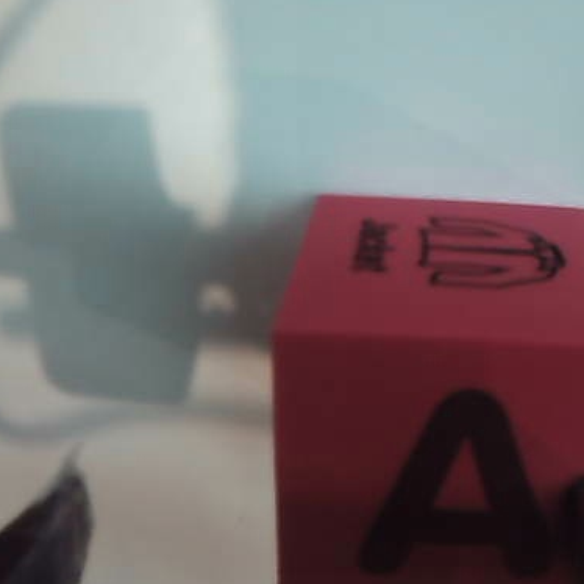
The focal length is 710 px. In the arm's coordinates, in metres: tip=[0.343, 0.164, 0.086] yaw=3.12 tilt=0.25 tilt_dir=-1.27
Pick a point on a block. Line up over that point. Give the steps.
Block: pixel (470, 389)
Going straight down, the gripper lands at: (328, 485)
Gap right in the image ≈ 0.019 m
Gap up in the image ≈ 0.016 m
Image right, in the arm's axes = (cos(yaw), sin(yaw)) = (cos(3.12), sin(3.12)) = (-1.000, 0.022)
Image up, in the arm's axes = (-sin(yaw), cos(yaw)) = (-0.022, -1.000)
Move = gap right × image right + gap up × image up = 0.019 × (-1.000, 0.022) + 0.016 × (-0.022, -1.000) = (-0.019, -0.016) m
New position = tip + move = (0.343, 0.164) + (-0.019, -0.016) = (0.324, 0.148) m
Length of the move = √((-0.019)² + (-0.016)²) = 0.025 m
Already lined up (within 0.02 m)? 0.025 ≥ 0.02, so no
